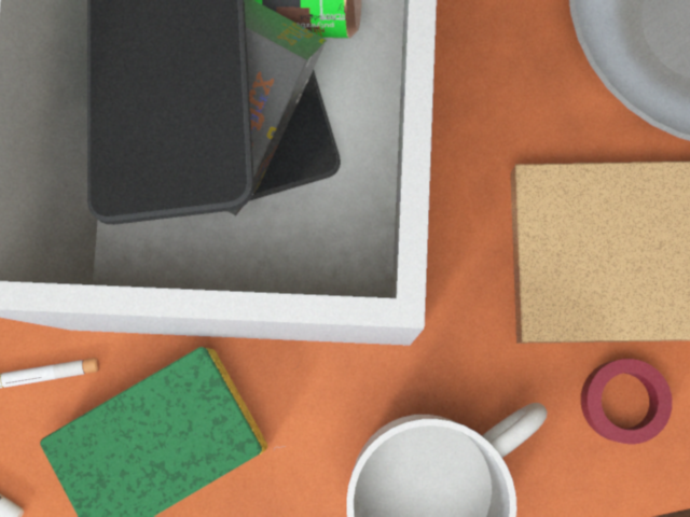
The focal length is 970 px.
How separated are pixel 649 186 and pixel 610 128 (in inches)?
1.95

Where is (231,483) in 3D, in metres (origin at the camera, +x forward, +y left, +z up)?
(0.559, 0.066, -0.130)

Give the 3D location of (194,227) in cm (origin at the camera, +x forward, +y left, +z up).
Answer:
(57.6, 8.9, 1.8)

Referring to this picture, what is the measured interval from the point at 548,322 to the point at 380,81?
176 millimetres

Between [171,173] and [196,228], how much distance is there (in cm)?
13.3

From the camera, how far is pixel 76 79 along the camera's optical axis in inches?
20.76

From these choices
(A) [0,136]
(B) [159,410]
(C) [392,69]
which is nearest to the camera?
(A) [0,136]

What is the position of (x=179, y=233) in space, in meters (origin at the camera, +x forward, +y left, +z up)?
(0.576, 0.098, 0.015)

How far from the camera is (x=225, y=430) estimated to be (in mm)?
529

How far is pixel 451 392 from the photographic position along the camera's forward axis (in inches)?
22.11

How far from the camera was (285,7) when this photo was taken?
53.2 centimetres

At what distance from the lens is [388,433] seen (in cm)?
48.0

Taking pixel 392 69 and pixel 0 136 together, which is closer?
pixel 0 136

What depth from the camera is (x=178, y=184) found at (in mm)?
444

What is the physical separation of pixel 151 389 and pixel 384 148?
7.67 inches

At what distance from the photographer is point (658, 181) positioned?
550mm

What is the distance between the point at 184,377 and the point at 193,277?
2.63 inches

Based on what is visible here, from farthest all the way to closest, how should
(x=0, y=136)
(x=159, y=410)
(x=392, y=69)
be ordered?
(x=392, y=69)
(x=159, y=410)
(x=0, y=136)

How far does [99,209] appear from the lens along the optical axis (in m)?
0.445

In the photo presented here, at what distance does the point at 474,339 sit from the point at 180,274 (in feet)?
0.582

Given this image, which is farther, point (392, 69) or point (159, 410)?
point (392, 69)

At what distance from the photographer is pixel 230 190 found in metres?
0.439
